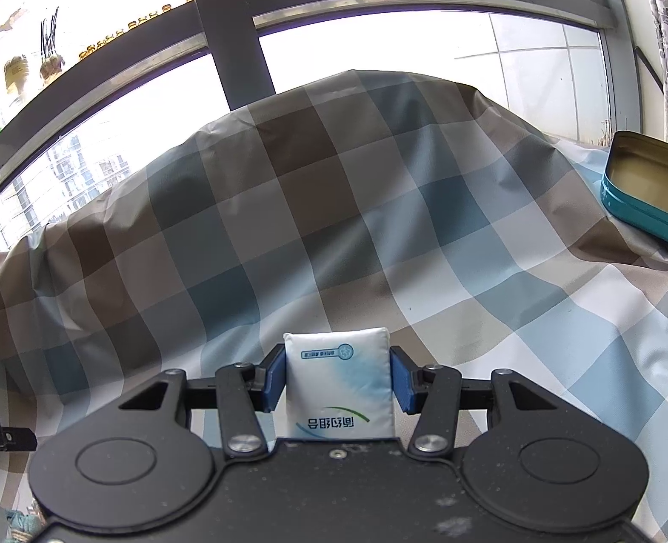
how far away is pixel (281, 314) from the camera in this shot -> 29.2 centimetres
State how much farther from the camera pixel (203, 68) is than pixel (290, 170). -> 15.6 centimetres
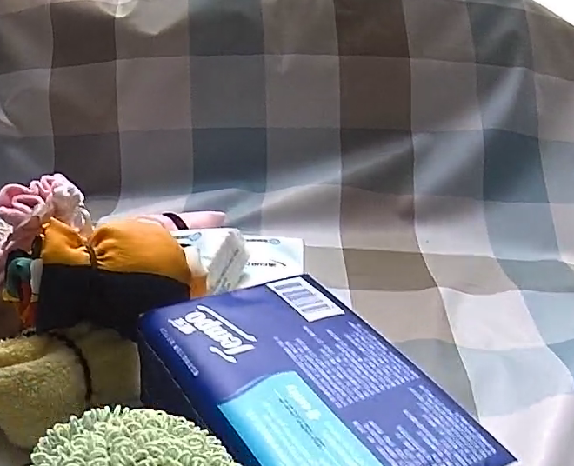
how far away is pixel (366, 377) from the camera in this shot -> 26.9 centimetres
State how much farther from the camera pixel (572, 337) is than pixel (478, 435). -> 15.4 centimetres
